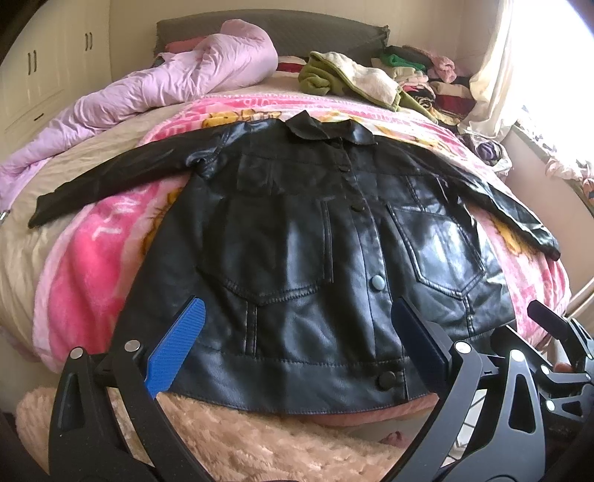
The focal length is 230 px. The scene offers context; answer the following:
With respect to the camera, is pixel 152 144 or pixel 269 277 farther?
pixel 152 144

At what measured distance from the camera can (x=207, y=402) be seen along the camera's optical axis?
0.383 feet

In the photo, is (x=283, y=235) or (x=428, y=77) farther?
(x=428, y=77)

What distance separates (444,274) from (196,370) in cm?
27.2

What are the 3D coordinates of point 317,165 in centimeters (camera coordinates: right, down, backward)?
(3.5, -11.7, -36.6)

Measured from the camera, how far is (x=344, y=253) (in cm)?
23.3

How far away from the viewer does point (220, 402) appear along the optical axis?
120 mm

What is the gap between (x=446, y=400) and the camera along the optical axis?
41 mm

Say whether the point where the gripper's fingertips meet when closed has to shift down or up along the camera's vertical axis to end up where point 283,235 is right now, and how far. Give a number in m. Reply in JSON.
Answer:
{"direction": "up", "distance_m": 0.036}

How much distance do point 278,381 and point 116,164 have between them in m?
0.441

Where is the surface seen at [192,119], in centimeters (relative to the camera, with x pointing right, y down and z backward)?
(-26.5, -29.6, -48.4)

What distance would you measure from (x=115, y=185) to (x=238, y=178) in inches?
8.35

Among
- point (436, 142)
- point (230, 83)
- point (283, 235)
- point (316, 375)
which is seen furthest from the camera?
point (230, 83)

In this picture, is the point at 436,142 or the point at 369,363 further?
the point at 436,142

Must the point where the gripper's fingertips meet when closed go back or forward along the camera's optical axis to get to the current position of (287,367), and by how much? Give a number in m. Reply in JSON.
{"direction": "forward", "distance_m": 0.021}

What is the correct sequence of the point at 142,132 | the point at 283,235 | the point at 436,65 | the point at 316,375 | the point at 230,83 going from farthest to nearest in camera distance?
the point at 436,65
the point at 230,83
the point at 142,132
the point at 283,235
the point at 316,375

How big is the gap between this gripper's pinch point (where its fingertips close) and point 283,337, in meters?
0.059

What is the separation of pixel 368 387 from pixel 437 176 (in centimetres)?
40.2

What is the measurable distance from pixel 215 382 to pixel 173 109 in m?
0.835

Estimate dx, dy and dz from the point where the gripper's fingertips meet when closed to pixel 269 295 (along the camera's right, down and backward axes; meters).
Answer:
(-0.023, 0.016, -0.060)

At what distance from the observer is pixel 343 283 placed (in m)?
0.210

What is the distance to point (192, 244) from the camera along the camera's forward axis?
21.3cm

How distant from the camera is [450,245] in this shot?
10.35 inches

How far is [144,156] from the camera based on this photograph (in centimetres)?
32.2

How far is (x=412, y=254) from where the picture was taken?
0.797 ft

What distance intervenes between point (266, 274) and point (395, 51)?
1990 millimetres

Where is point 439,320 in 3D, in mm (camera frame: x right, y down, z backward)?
(150, 88, -193)
